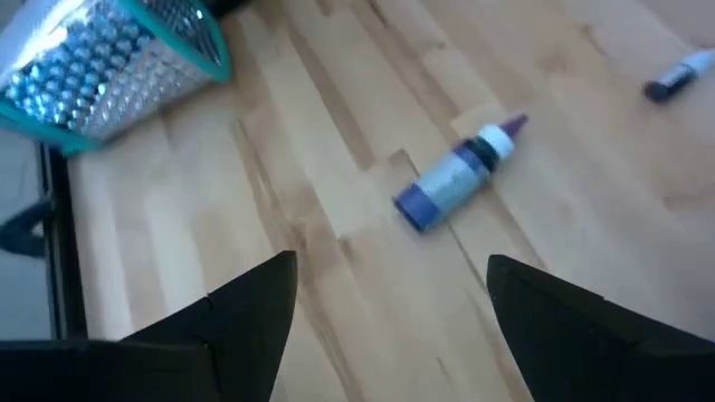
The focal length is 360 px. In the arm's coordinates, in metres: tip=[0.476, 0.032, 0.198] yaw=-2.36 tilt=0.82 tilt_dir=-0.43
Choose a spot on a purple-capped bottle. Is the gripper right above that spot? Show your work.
Purple-capped bottle: at (448, 184)
Where the gripper would land: (460, 321)
Error right in the image ≈ 0.005 m (as if seen from straight overhead; perspective puts the point's pixel left of the landing spot)
Error up in the image ≈ 0.091 m
Image right, in the arm's axes = (cos(yaw), sin(yaw)) = (cos(-2.36), sin(-2.36)) = (-0.710, -0.704)
Image up, in the arm's axes = (-sin(yaw), cos(yaw)) = (0.704, -0.710)
Move = error right · image right + error up · image up = 0.005 · (-0.710, -0.704) + 0.091 · (0.704, -0.710) = (0.061, -0.068) m
Target = tip + move = (0.476, 0.032) + (0.061, -0.068) = (0.537, -0.036) m
Length of the move = √(0.061² + (-0.068)²) = 0.091 m
Lined up (within 0.02 m)? 0.091 ≥ 0.02, so no
